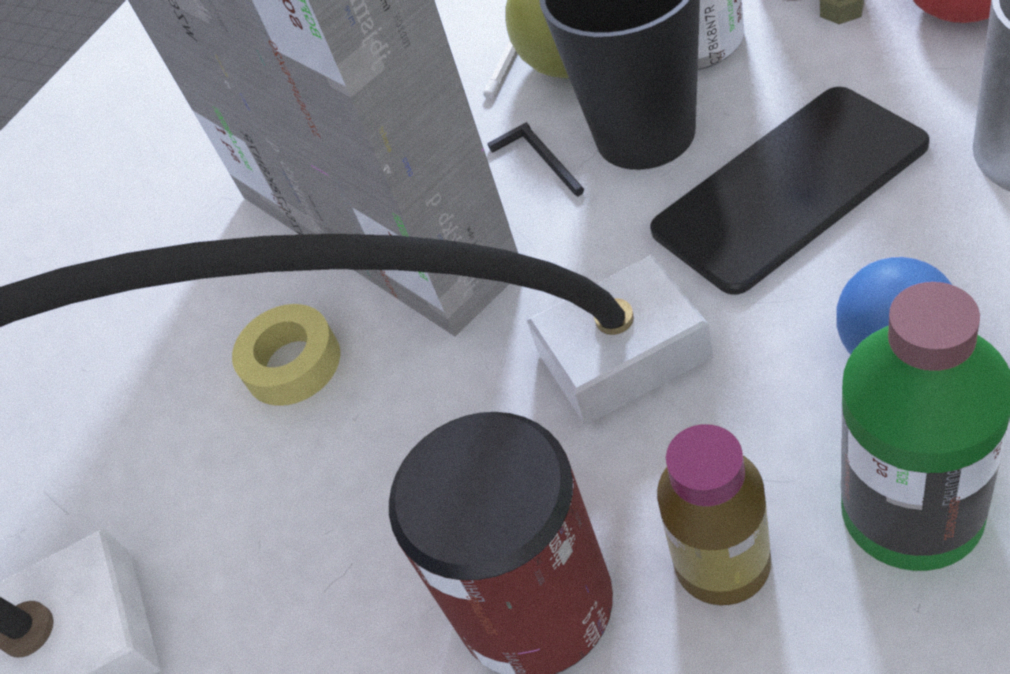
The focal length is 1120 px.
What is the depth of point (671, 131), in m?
0.649
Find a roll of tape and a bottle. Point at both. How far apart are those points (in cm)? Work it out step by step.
Roll of tape: at (296, 372), depth ≈ 61.2 cm
Bottle: at (714, 516), depth ≈ 44.3 cm
Gap in the image plane ≈ 20.3 cm
Depth gap = 61.2 − 44.3 = 16.9 cm
Straight-line distance = √(gap in the image plane² + depth gap²) = √(20.3² + 16.9²) = 26.4 cm
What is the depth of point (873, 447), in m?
0.427
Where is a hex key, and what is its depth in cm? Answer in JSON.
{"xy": [542, 152], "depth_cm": 69.2}
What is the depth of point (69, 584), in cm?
54.7
